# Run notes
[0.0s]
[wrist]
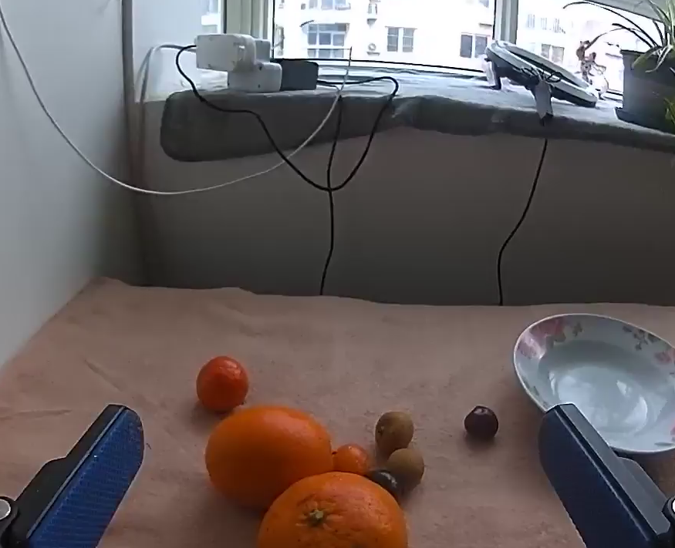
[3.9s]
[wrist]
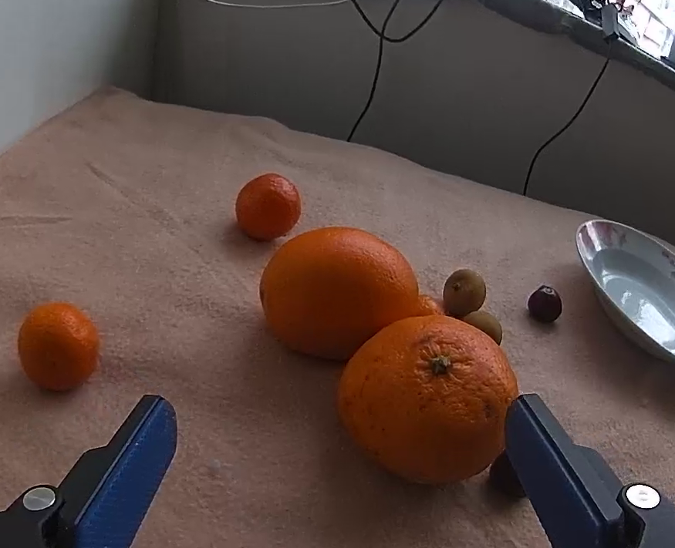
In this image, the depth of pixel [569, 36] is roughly 0.470m.
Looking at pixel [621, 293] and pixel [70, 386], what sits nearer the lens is pixel [70, 386].
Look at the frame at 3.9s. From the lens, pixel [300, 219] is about 0.320m away.
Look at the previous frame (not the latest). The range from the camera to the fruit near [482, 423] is 0.316m.
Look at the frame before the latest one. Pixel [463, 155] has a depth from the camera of 0.560m.
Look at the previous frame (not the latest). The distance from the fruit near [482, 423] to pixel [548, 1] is 1.315m.
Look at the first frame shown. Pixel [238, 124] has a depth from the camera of 0.557m.
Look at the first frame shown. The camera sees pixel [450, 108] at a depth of 0.541m.
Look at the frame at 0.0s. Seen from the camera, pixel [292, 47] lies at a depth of 1.251m.
